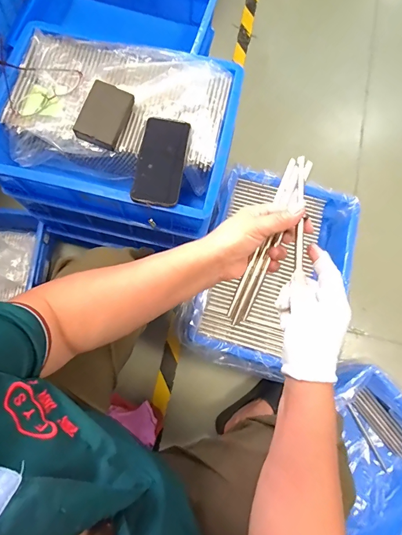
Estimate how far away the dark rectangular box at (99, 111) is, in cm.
55.9
